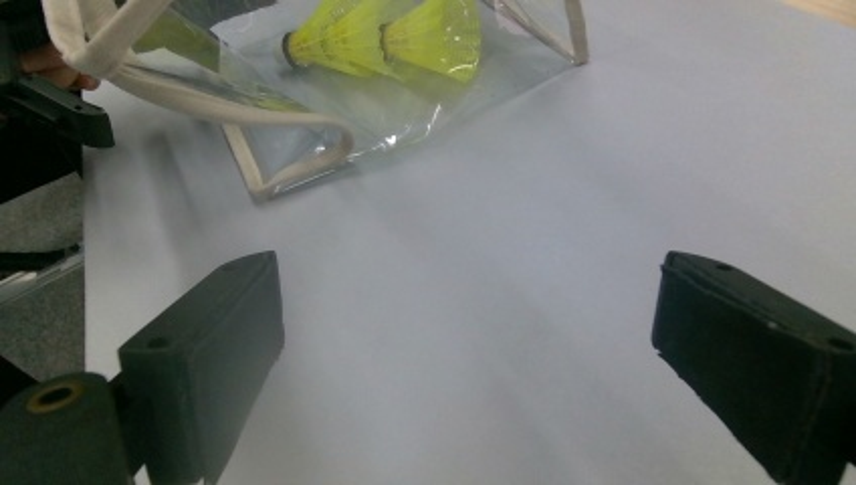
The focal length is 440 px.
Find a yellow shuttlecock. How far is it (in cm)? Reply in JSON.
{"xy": [433, 37], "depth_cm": 29.7}
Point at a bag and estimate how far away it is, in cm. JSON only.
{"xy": [332, 79], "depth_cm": 34.1}
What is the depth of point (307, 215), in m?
0.26
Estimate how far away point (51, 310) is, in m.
1.14
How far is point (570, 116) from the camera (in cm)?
27.9
